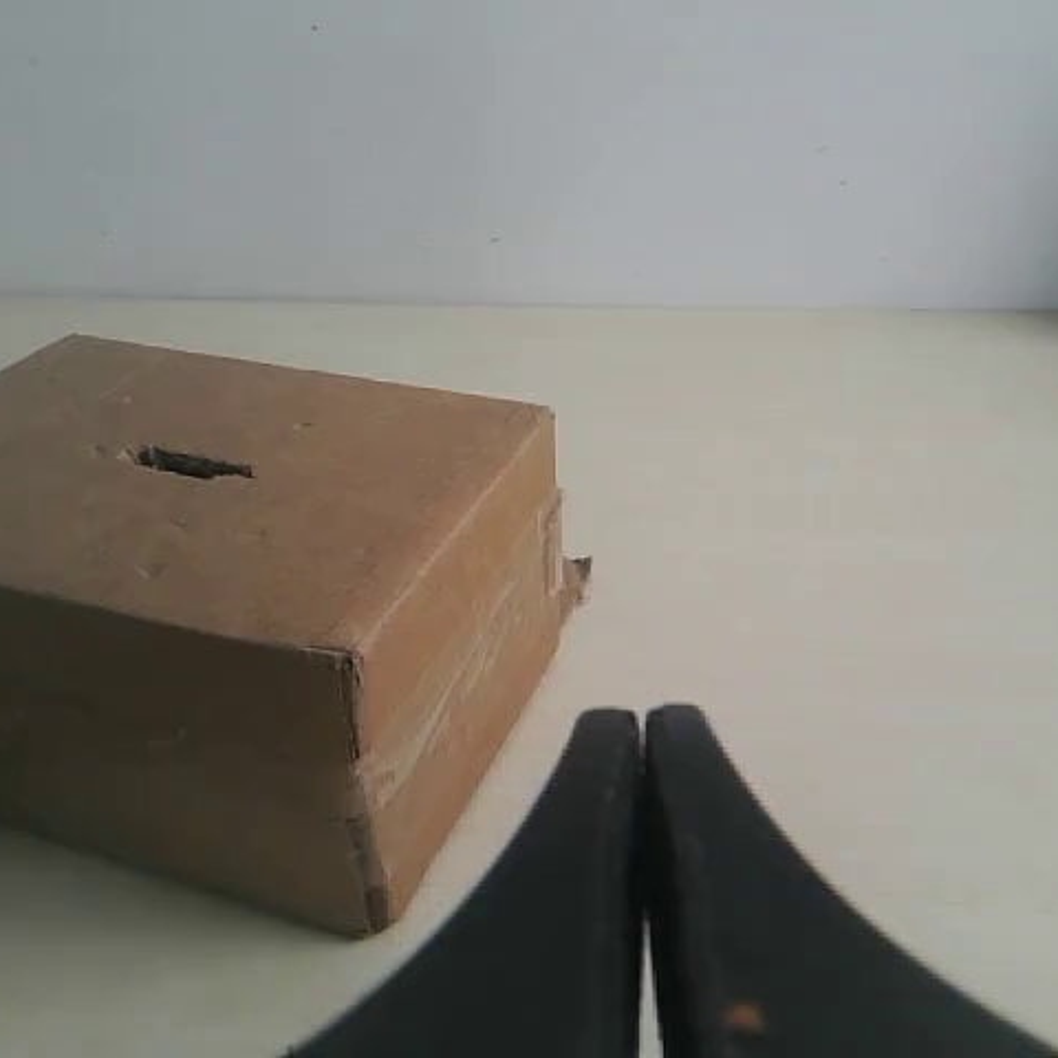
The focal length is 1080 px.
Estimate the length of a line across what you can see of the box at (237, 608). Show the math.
Physical size ~ 16.8 cm
Edge pixels: (197, 884), (274, 367)
Size in pixels = sqrt((274 - 197)**2 + (884 - 367)**2) = 523 px
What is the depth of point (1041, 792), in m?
0.356
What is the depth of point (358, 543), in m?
0.292
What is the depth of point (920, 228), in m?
0.657
